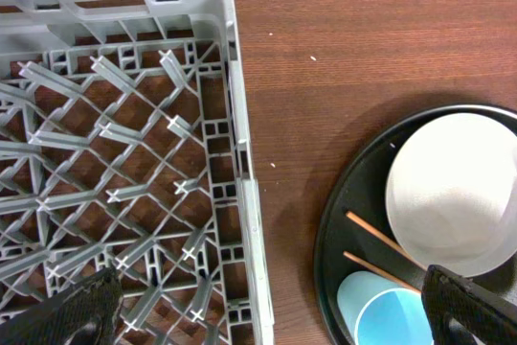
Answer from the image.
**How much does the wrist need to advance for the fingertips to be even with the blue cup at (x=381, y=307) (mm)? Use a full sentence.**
Along the tool axis, the blue cup at (x=381, y=307) sits beyond the tool tip by 159 millimetres.

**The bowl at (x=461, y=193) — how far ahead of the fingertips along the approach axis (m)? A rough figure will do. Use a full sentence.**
The along-axis distance from the fingertips to the bowl at (x=461, y=193) works out to 0.25 metres.

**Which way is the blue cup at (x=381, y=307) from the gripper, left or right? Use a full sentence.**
Horizontally, the blue cup at (x=381, y=307) is offset from the gripper to the right.

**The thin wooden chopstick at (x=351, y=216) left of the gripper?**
No.

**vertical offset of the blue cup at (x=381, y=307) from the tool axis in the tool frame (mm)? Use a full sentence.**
The gripper's vertical error to the blue cup at (x=381, y=307), expressed in its own frame, is 197 millimetres down.

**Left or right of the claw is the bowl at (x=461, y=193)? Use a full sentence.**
To line up with the bowl at (x=461, y=193), the gripper must shift right.

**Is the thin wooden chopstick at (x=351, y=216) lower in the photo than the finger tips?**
No.

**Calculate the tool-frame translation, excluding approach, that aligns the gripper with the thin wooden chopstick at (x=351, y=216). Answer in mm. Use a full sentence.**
Aligning the claw with the thin wooden chopstick at (x=351, y=216) in gripper coordinates takes 87 millimetres right and 127 millimetres down.

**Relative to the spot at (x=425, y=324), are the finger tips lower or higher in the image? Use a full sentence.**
In the image, the finger tips appear higher than the spot at (x=425, y=324).

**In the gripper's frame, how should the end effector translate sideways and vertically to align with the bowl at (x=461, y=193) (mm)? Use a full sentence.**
To center the bowl at (x=461, y=193) on the tool axis, the gripper moves 224 millimetres right and 112 millimetres down.

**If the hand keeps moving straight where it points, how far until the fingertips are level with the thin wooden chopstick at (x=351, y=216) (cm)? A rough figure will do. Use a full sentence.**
The axial distance from the jaws to the thin wooden chopstick at (x=351, y=216) is 23 centimetres.

